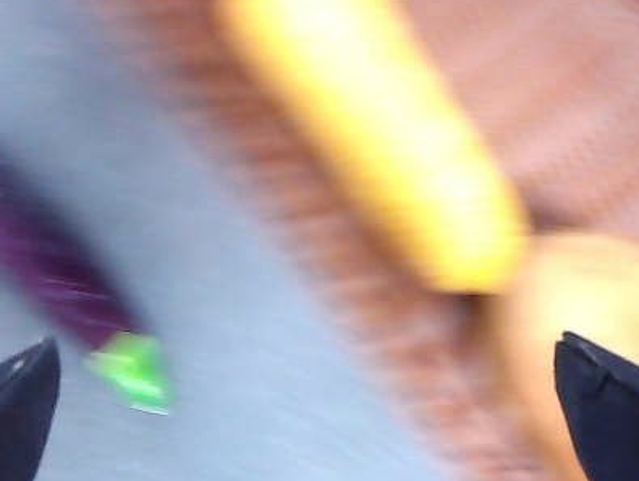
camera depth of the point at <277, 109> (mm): 303
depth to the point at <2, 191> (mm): 316
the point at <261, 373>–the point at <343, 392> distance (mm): 40
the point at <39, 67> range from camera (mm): 357
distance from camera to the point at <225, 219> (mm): 352
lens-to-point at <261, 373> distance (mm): 344
